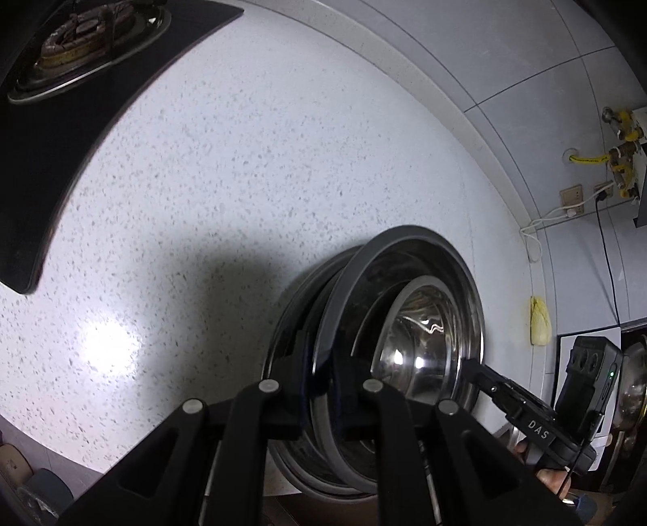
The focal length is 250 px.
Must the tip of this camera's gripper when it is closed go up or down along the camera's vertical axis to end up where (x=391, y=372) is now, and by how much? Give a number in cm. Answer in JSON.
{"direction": "down", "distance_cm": 4.7}

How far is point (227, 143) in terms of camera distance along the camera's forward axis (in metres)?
0.153

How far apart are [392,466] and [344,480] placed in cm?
8.0

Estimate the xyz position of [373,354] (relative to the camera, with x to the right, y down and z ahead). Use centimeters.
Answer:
(2.7, 4.4, 12.2)

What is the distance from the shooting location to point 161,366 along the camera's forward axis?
10.8cm

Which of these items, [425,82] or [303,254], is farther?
[425,82]

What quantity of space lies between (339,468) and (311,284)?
10.8cm

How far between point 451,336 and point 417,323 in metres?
0.043

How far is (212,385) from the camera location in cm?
12.2

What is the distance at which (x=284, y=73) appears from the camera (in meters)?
0.200

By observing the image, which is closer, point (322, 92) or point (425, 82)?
point (322, 92)

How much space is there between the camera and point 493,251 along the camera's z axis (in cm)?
40.3

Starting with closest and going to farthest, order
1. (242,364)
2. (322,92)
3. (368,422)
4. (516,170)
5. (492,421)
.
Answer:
(368,422) < (242,364) < (322,92) < (492,421) < (516,170)

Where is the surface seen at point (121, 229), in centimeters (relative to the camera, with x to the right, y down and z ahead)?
(-11.7, -2.4, 10.6)

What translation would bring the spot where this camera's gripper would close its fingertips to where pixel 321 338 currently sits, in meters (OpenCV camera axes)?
(0.000, -0.003, -0.020)

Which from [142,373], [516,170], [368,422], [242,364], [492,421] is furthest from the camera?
[516,170]

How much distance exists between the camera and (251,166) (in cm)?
16.1

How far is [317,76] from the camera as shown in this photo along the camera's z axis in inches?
8.93

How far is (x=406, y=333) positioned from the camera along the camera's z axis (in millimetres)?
184

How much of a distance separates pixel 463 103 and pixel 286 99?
1.355 ft

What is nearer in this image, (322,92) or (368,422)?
(368,422)

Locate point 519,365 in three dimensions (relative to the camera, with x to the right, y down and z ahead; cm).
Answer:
(50.3, 24.5, 44.1)

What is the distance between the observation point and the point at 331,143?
211mm

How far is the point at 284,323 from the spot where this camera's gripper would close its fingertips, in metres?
0.022

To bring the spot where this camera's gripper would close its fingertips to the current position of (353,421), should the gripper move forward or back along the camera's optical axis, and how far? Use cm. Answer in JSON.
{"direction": "back", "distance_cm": 6.6}

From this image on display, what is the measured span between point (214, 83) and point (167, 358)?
0.218 meters

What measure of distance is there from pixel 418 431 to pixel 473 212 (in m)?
0.426
